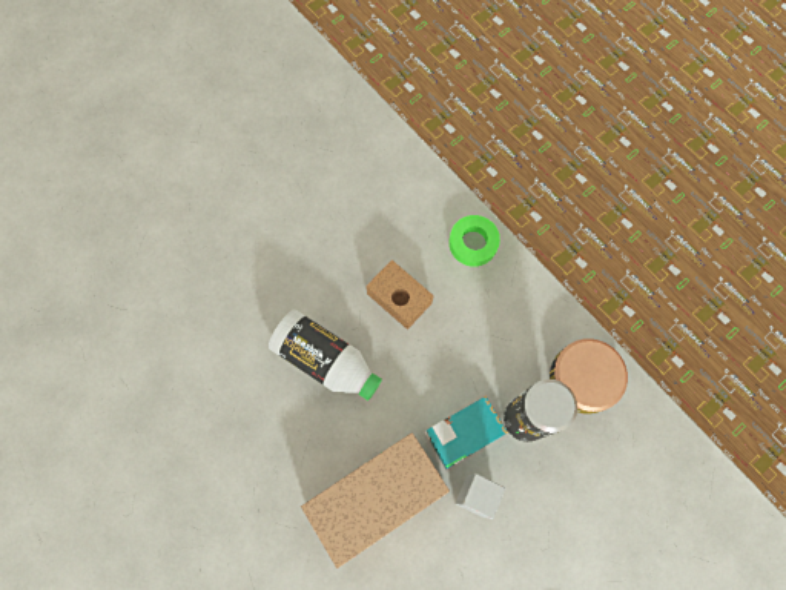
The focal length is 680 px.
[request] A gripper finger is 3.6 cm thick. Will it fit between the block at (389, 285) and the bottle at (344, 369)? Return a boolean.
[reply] true
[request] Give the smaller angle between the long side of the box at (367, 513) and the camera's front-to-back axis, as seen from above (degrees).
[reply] 54
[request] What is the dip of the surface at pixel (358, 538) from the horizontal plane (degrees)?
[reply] 0
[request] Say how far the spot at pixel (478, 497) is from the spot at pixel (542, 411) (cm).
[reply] 11.4
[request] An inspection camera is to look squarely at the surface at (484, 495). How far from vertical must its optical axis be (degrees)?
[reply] 0
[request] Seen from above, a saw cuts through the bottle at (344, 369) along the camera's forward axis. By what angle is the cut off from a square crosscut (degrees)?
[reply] 33
